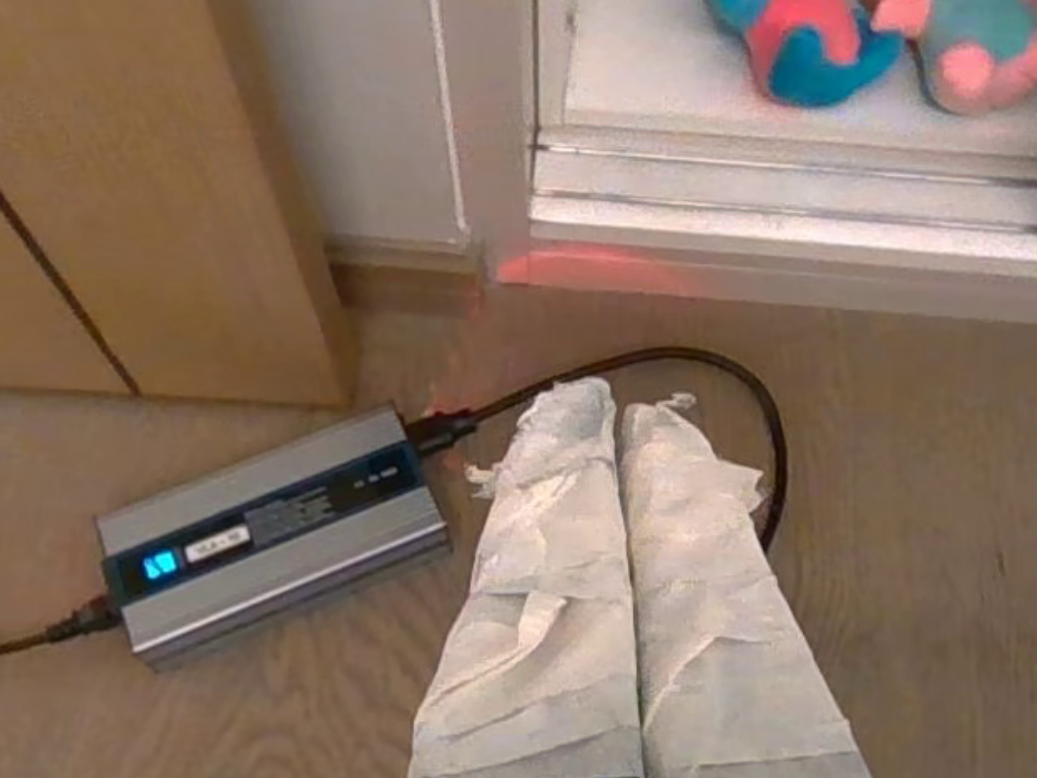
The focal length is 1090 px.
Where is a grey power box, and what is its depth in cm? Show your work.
Pixel: (275, 532)
Edges: (112, 600), (420, 475)
Size in the image = sqrt((420 - 112)^2 + (600 - 475)^2) = 332 px
Physical size ≈ 21.7 cm
Depth = focal length * physical size / size in the image = 1090 * 21.7 / 332 = 71.2 cm
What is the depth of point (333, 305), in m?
0.73
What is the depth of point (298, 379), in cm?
76.9
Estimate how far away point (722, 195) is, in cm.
80.5
